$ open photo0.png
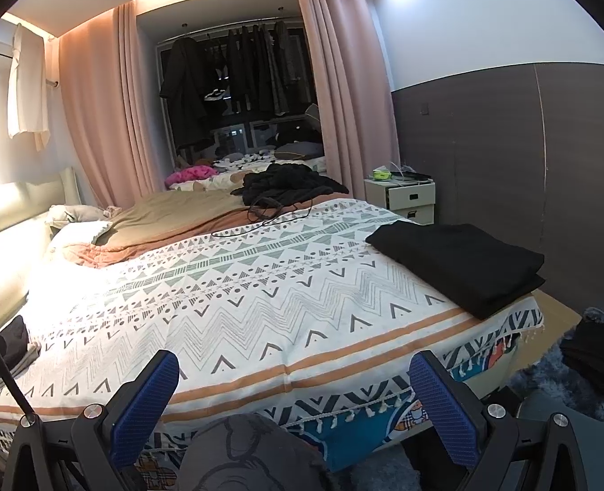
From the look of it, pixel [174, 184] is 2.0 metres from the camera.
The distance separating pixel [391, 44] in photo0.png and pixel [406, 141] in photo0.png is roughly 1.0 metres.
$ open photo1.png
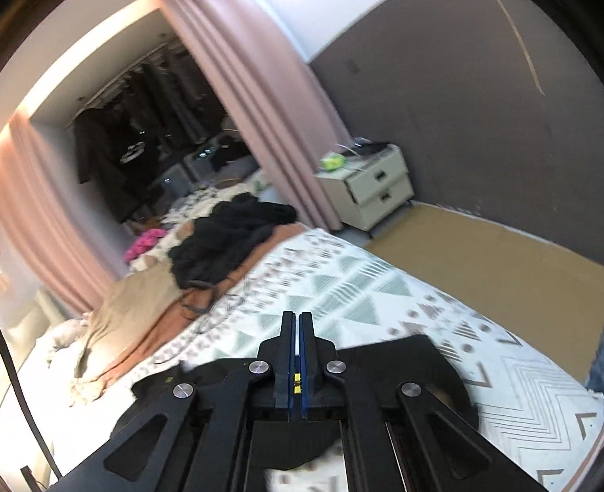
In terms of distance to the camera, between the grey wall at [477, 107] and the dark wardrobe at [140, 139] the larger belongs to the dark wardrobe.
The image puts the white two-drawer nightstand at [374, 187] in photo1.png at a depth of 1.3 metres.
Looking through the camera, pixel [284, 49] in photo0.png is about 2.2 metres away.
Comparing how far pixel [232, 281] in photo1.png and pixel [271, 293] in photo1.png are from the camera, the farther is pixel [232, 281] in photo1.png.
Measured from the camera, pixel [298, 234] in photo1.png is 0.9 metres away.
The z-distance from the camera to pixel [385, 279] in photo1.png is 0.5 metres.
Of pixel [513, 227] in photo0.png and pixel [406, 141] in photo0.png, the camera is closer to pixel [513, 227] in photo0.png.
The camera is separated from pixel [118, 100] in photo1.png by 1.4 metres.
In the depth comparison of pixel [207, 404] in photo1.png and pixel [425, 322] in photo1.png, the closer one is pixel [207, 404] in photo1.png.
